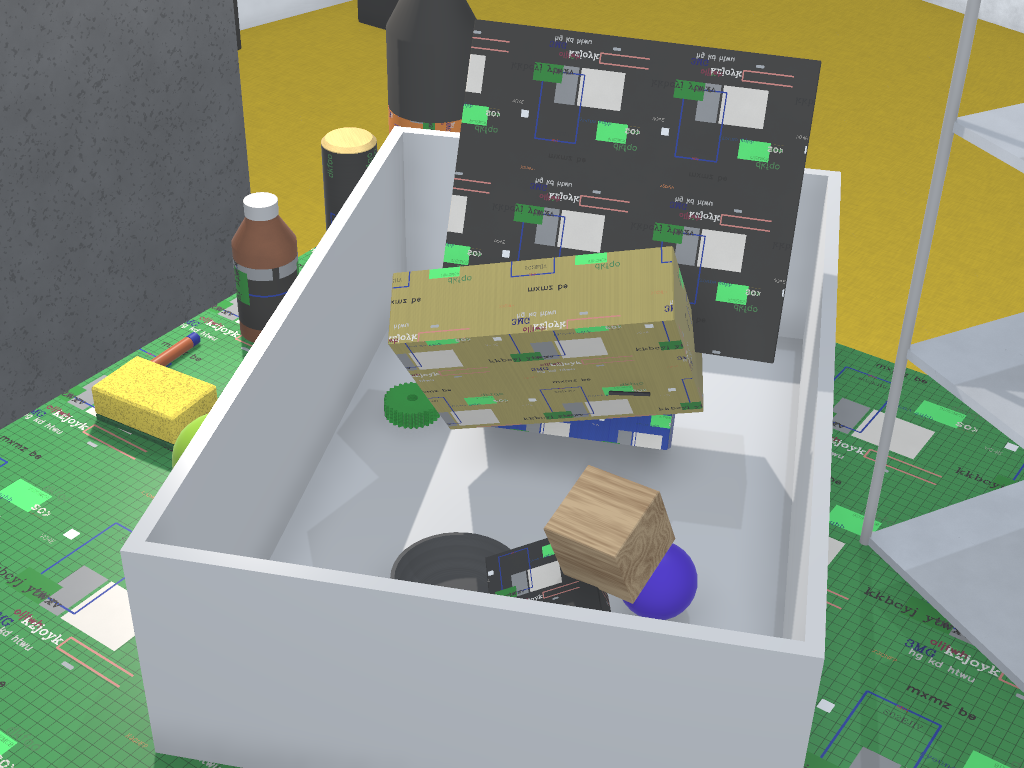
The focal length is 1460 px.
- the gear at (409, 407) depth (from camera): 122.4 cm
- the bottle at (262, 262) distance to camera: 128.4 cm
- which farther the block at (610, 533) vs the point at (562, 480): The point at (562, 480)
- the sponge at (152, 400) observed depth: 119.8 cm
